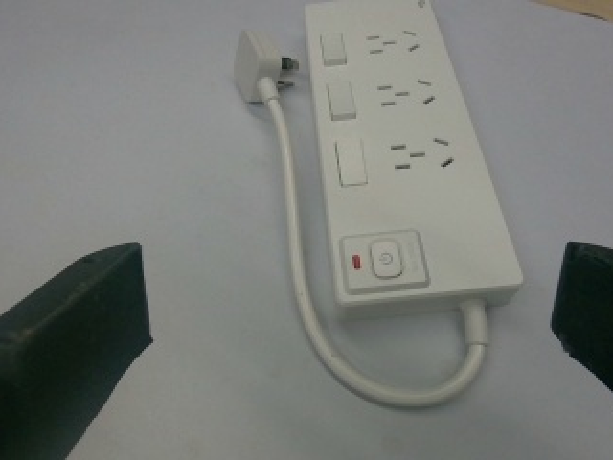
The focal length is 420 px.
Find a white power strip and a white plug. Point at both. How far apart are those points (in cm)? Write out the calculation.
White power strip: pixel (422, 246), depth ≈ 19.6 cm
White plug: pixel (261, 64), depth ≈ 25.1 cm
Difference in the image plane ≈ 13.5 cm
Depth difference = 25.1 − 19.6 = 5.5 cm
Straight-line distance = √(difference in the image plane² + depth difference²) = √(13.5² + 5.5²) = 14.6 cm
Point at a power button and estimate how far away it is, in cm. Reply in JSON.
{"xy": [385, 250], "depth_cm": 19.4}
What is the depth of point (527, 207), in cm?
22.7
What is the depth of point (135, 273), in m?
0.085
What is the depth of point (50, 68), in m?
0.313
